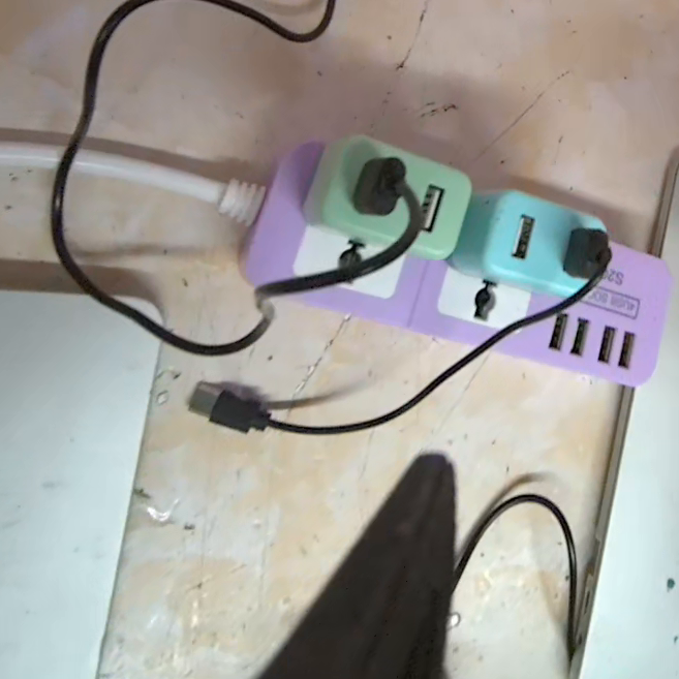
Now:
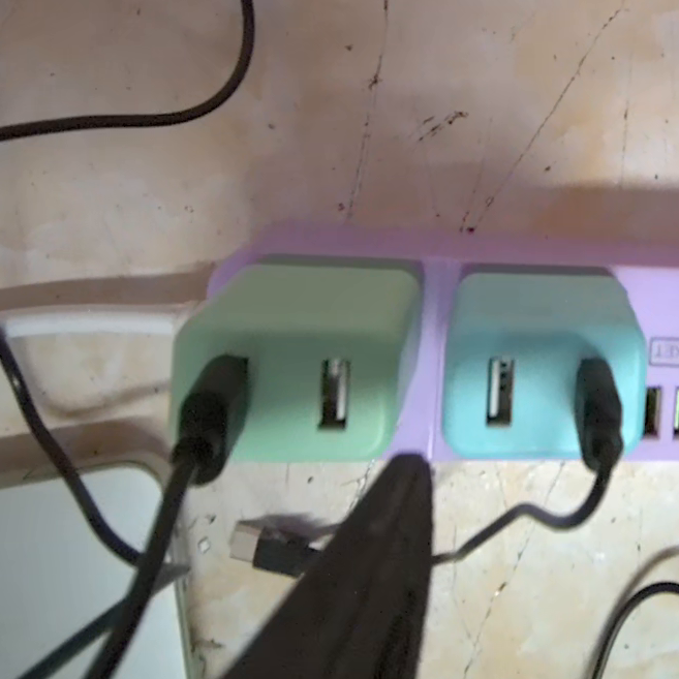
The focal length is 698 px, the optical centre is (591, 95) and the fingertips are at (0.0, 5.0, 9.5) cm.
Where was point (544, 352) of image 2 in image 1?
[552, 220]
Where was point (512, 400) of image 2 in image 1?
[527, 246]
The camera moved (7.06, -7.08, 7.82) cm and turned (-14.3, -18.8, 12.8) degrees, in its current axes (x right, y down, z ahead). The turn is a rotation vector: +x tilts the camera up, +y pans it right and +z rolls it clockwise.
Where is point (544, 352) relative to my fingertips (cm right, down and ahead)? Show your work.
Match in image 1: (552, 220)
Lens distortion: small
Without the rotation = (552, 220) rotated by (14.3, 18.8, -12.8) degrees = (794, 25)
Shift in y = 25 - 352 = -327 px
Pixels from centre = 25 - 95 = -70 px
Depth = (focal length · move down - pixels from centre · move ahead) / shift = (698 · (-7.08) - (-70) · 7.82) / (-327) = (-4941.84 - (-547.4)) / (-327) = -4394.44 / (-327) = 13.4 cm
Right of the camera ≈ -0.9 cm
Down from the camera ≈ 4.6 cm
Offset = (right, down, depth) - fingertips = (-0.9, 4.6, 13.4) - (0.0, 5.0, 9.5) = (-0.9, -0.4, 3.9) cm
Between the fingers? no
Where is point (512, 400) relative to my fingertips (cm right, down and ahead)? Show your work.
Match in image 1: (527, 246)
Lens distortion: small
Without the rotation = (527, 246) rotated by (14.3, 18.8, -12.8) degrees = (774, 56)
Shift in y = 56 - 400 = -344 px
Pixels from centre = 56 - 95 = -39 px
Depth = (focal length · move down - pixels from centre · move ahead) / shift = (698 · (-7.08) - (-39) · 7.82) / (-344) = (-4941.84 - (-304.98)) / (-344) = -4636.86 / (-344) = 13.5 cm
Right of the camera ≈ -1.5 cm
Down from the camera ≈ 5.5 cm
Offset = (right, down, depth) - fingertips = (-1.5, 5.5, 13.5) - (0.0, 5.0, 9.5) = (-1.5, 0.5, 4.0) cm
Between the fingers? no
